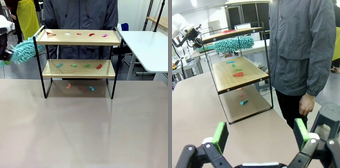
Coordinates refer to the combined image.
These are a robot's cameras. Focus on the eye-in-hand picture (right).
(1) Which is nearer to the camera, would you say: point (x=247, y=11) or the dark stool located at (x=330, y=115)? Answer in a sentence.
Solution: I'd say the dark stool located at (x=330, y=115).
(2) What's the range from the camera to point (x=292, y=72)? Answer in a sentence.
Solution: It's about 61.6 cm away.
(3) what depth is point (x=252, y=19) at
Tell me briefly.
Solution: 707.8 cm.
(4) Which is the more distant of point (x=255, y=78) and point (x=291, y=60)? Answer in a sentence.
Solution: It would be point (x=291, y=60).
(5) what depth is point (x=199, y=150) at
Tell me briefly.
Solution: 9.0 cm.
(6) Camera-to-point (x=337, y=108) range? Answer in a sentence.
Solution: Point (x=337, y=108) sits about 101.6 cm away.
